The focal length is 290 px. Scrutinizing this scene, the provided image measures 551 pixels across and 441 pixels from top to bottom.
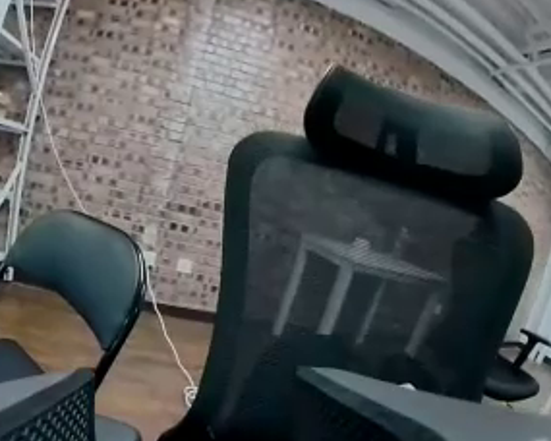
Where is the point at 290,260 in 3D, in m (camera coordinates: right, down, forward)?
(0.020, 0.050, 0.375)

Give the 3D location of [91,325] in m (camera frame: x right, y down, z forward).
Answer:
(-0.313, 0.188, 0.421)

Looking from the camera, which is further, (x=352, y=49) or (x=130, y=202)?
(x=352, y=49)

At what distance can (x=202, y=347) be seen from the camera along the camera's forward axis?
5.089 feet

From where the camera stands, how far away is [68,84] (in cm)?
135.0

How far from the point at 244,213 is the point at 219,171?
4.799 feet

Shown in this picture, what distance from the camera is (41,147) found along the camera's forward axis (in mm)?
1338

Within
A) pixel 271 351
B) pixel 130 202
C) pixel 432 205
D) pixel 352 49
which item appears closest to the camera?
pixel 271 351

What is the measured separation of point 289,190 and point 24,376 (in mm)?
675

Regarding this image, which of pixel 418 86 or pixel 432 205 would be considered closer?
pixel 432 205

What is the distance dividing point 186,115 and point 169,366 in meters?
1.423

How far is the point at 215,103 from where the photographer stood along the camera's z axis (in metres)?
1.700

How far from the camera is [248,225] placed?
36.7 centimetres

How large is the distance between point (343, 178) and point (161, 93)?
1547 millimetres

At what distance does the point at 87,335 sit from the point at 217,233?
983 mm

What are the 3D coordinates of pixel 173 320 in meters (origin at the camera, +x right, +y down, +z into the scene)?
(-0.641, 0.653, 1.737)

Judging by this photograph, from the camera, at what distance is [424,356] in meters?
0.414

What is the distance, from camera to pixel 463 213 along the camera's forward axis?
45.9 cm

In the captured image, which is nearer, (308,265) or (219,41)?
(308,265)

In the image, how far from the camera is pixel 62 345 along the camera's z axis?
3.462ft

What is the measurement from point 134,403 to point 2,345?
2.097ft

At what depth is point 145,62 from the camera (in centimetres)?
150.8

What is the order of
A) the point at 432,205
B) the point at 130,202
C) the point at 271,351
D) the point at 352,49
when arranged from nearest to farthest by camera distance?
1. the point at 271,351
2. the point at 432,205
3. the point at 130,202
4. the point at 352,49
